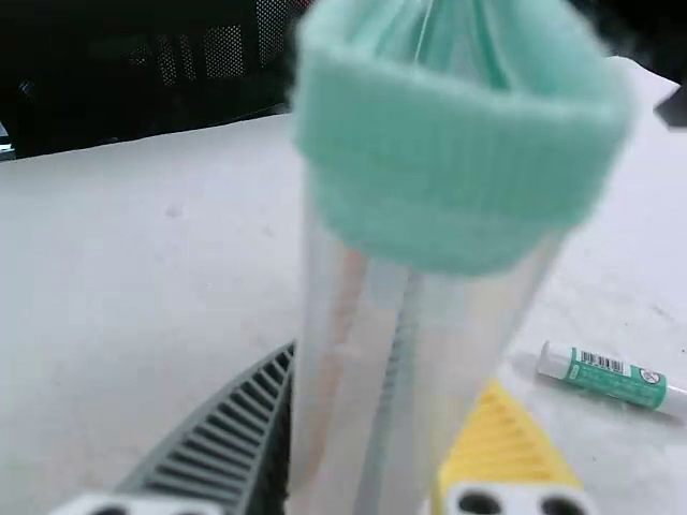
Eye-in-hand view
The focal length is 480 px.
1. Tell which is farther away: the green-and-white tube near (608, 374) or the tabletop near (129, 269).
The tabletop.
2. Tell which is farther away: the spot at (56, 427) or the spot at (19, 63).
The spot at (19, 63).
3. Tell which is farther away: the spot at (256, 350) or the spot at (66, 445).
The spot at (256, 350).
